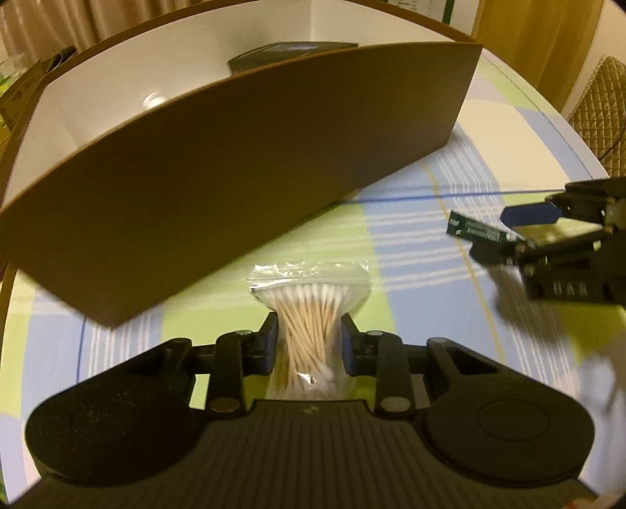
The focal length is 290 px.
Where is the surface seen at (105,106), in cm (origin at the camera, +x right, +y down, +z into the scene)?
(-23.2, -16.2, 23.8)

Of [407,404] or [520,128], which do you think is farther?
[520,128]

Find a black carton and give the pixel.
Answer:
(289, 54)

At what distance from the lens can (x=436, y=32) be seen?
0.613ft

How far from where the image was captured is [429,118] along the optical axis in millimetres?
201

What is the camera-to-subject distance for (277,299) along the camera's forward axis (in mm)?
153

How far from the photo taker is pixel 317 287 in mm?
156

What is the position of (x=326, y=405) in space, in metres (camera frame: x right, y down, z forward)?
(0.004, 0.036, 0.061)

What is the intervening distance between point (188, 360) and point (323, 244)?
0.132 m

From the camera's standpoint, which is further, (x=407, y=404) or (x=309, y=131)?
(x=309, y=131)

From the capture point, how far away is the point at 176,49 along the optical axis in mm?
243

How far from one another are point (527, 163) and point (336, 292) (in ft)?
0.939

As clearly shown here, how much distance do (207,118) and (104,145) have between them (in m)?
0.043

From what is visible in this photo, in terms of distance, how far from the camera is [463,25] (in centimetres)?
46.3

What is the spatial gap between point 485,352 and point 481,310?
0.030 m

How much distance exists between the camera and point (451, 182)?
9.22 inches

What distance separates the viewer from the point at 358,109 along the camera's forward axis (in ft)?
0.495

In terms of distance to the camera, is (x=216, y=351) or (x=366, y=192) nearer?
(x=216, y=351)
